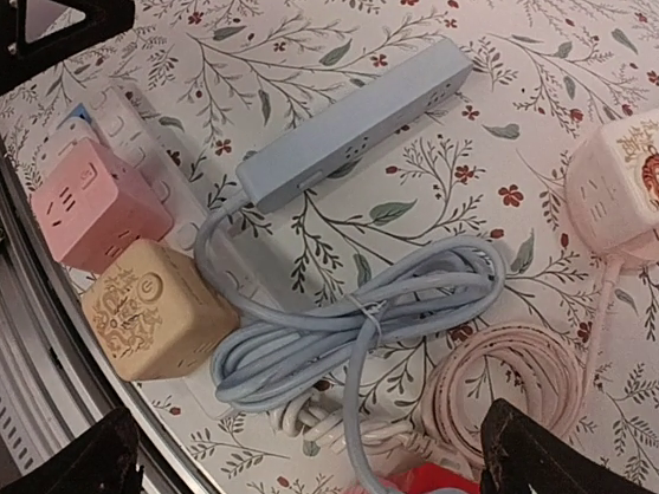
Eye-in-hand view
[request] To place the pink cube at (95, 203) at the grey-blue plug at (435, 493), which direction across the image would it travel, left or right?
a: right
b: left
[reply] a
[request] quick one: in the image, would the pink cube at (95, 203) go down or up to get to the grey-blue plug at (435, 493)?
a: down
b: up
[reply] a
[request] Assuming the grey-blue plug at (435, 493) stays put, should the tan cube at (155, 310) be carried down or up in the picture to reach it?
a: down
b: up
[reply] a
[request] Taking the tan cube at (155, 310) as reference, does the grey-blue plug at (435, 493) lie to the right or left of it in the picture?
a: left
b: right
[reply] b
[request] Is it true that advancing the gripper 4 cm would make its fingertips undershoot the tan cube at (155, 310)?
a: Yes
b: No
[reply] a
